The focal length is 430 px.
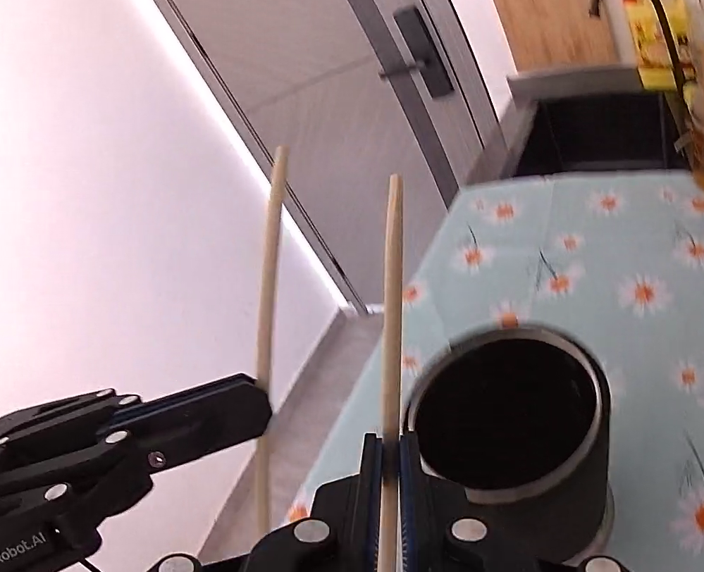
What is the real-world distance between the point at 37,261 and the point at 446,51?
1.28 m

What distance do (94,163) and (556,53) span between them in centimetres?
133.0

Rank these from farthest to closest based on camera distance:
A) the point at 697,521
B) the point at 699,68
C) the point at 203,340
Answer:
the point at 203,340 > the point at 699,68 > the point at 697,521

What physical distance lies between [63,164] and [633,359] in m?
1.44

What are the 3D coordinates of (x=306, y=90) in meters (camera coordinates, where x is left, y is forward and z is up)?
(0.154, 1.309, 0.640)

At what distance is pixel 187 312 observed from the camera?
1.44 meters

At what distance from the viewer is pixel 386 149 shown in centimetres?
134.9

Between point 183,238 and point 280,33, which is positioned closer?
point 280,33

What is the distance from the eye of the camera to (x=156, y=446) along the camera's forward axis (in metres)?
0.11

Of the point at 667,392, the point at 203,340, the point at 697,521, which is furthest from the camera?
the point at 203,340

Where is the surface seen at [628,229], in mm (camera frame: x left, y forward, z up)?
(-339, 456, 80)

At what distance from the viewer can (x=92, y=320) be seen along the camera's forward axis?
1174 millimetres

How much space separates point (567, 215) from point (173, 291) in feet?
4.13

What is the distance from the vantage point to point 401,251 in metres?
0.12

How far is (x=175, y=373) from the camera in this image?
1.39 metres

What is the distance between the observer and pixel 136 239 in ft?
4.25

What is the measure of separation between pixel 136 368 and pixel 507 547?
4.722ft

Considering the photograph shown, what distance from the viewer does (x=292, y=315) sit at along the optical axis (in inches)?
72.06

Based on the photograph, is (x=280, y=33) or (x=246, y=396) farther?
(x=280, y=33)

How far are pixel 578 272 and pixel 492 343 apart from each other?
0.28 m

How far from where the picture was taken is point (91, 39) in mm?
1084

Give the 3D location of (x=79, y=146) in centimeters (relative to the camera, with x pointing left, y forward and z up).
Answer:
(85.5, 111.9, 46.2)

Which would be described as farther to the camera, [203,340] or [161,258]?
[203,340]
